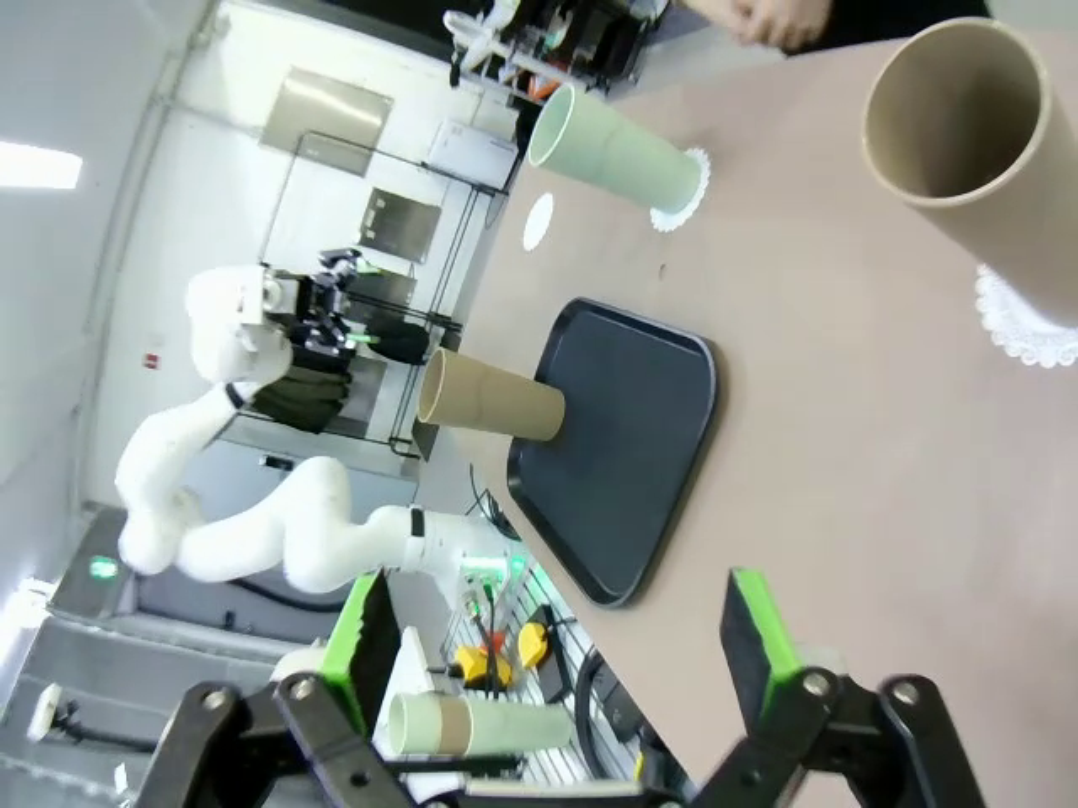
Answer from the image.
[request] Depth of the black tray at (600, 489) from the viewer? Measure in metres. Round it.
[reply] Approx. 0.62 metres.
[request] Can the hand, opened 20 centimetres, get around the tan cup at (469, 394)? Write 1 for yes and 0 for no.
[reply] 1
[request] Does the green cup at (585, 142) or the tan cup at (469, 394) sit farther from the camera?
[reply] The tan cup.
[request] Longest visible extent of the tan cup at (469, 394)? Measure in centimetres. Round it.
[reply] Approx. 17 centimetres.
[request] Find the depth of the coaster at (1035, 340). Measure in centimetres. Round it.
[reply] Approx. 25 centimetres.
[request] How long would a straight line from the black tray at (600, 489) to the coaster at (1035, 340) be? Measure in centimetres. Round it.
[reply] Approx. 43 centimetres.
